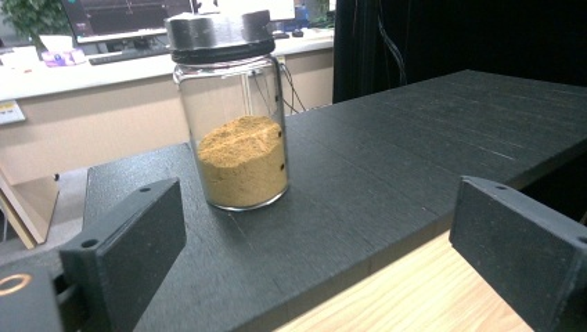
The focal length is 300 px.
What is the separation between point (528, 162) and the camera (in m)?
0.229

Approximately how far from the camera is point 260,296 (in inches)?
5.58

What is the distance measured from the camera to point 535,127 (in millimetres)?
280

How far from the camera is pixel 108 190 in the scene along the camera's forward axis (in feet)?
0.789

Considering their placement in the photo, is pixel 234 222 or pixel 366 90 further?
pixel 366 90

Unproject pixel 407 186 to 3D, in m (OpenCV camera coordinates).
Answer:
(0.081, 0.014, 0.213)

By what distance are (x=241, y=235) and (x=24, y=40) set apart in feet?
6.775

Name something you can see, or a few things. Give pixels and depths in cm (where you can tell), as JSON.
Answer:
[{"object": "black shelf", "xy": [386, 172], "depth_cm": 23.1}, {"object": "glass jar", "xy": [238, 130]}]

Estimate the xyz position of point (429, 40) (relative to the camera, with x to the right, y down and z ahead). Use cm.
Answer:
(55.6, -51.3, 121.9)

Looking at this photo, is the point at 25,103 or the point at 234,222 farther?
the point at 25,103

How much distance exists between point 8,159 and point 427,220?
1774mm

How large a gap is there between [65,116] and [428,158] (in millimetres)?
1608

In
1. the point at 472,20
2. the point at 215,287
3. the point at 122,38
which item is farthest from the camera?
the point at 122,38

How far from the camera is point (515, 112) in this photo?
318 mm

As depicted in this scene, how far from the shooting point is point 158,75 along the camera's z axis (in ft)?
4.717

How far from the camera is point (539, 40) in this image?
0.851 m

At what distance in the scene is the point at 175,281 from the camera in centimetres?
15.4

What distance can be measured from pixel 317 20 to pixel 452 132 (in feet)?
6.892
